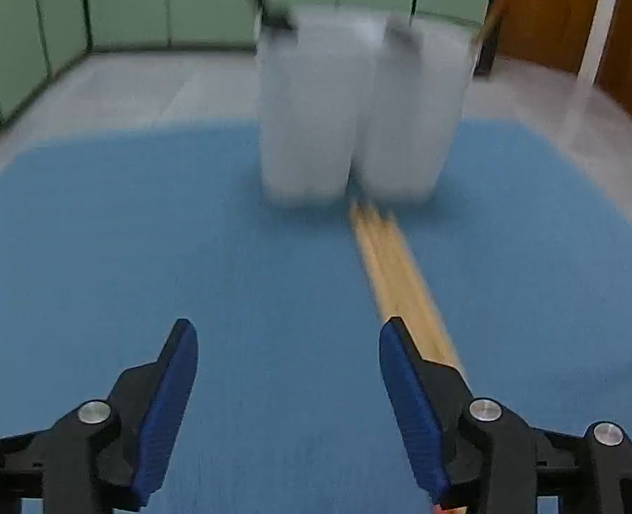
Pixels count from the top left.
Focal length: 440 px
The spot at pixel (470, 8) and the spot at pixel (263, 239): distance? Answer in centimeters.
about 203.7 centimeters

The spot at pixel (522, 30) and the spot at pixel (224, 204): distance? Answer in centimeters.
about 278.4 centimeters

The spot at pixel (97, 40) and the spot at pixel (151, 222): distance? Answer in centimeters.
about 220.5 centimeters

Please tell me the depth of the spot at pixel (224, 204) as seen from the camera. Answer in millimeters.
about 308 millimeters

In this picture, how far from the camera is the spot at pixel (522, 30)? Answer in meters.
about 2.282 meters

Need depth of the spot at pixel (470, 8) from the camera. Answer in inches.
about 69.2 inches

